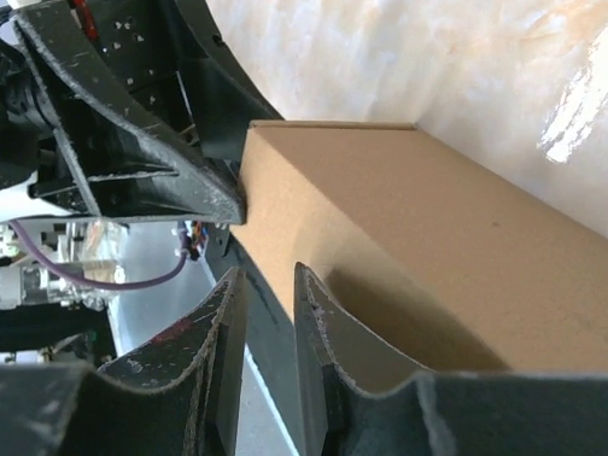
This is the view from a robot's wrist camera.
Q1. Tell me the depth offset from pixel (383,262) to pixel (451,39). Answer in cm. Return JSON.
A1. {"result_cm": 9.0}

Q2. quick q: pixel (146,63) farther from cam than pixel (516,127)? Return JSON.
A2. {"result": true}

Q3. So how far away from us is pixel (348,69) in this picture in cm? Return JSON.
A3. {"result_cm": 28.4}

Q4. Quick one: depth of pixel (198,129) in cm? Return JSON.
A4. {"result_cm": 26.0}

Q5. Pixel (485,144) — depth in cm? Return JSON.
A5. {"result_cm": 20.8}

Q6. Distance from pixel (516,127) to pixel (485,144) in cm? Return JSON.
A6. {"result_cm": 1.6}

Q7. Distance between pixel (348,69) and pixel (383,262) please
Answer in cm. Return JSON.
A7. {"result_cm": 18.8}

